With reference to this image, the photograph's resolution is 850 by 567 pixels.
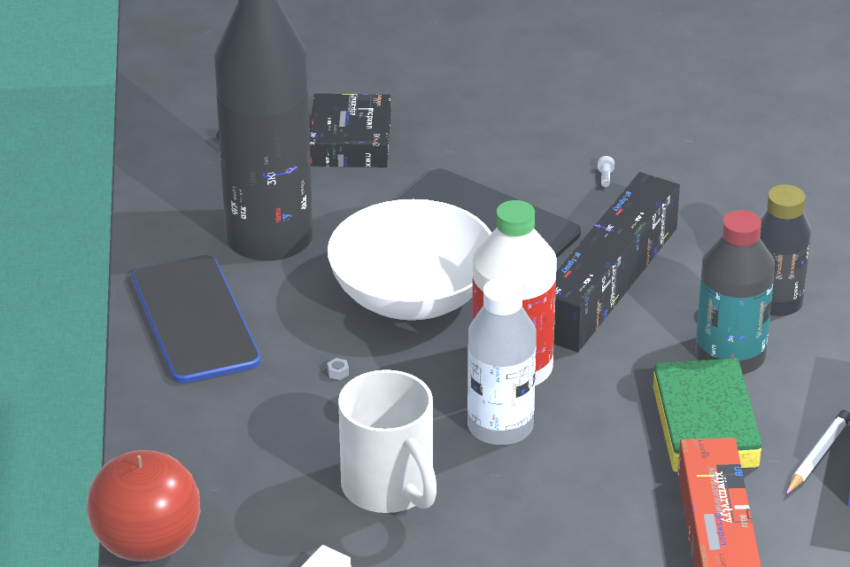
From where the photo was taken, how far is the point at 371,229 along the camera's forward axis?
7.415ft

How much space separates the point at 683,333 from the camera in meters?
2.19

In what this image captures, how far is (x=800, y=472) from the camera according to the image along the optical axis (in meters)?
2.04

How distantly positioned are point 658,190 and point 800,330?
17.9 centimetres

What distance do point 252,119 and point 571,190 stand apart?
12.76 inches

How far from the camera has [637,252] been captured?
2231 mm

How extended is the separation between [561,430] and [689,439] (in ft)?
0.38

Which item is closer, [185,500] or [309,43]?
[185,500]

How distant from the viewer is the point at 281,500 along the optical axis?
6.681ft

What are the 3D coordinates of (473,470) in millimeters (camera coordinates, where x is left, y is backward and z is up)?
(-38, -2063, -146)

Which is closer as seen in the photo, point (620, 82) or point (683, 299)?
point (683, 299)

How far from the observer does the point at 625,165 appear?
2383mm

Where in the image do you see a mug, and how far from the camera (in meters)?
[387,442], 1.981 meters

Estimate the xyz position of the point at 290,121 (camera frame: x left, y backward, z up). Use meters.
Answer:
(0.111, -2.196, 0.134)

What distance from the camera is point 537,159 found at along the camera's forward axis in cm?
239.0

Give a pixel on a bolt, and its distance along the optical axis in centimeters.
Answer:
(606, 169), 235.8 centimeters

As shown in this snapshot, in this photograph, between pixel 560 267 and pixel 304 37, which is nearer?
pixel 560 267

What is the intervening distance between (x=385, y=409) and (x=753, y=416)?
288 mm

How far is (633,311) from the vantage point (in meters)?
2.22
